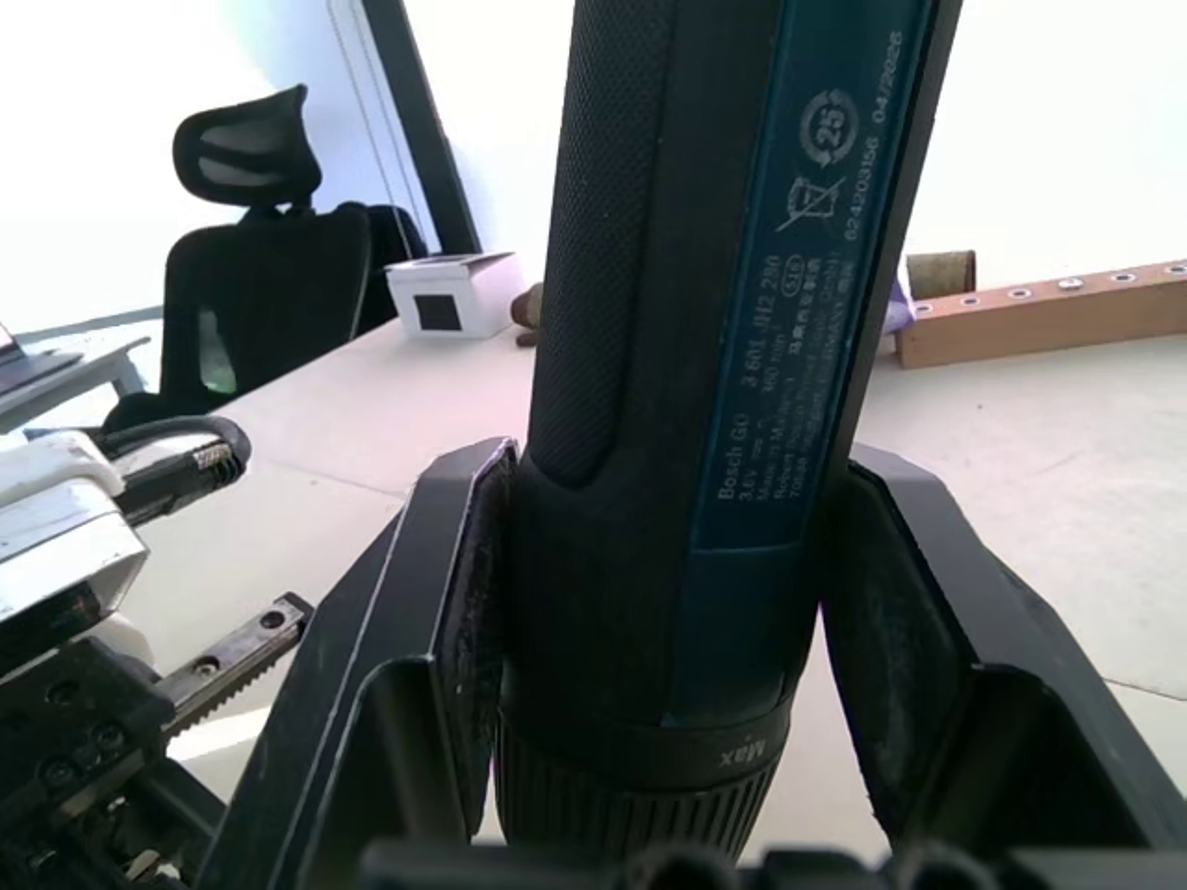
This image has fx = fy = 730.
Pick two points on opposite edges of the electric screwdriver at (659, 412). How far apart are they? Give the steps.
Physical size ≈ 3.2 cm
Edge pixels: (532, 396), (851, 437)
Size in pixels = √((851 - 532)² + (437 - 396)²) = 322 px
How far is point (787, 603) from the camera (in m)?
0.076
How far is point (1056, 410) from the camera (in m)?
0.366
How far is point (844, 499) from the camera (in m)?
0.077
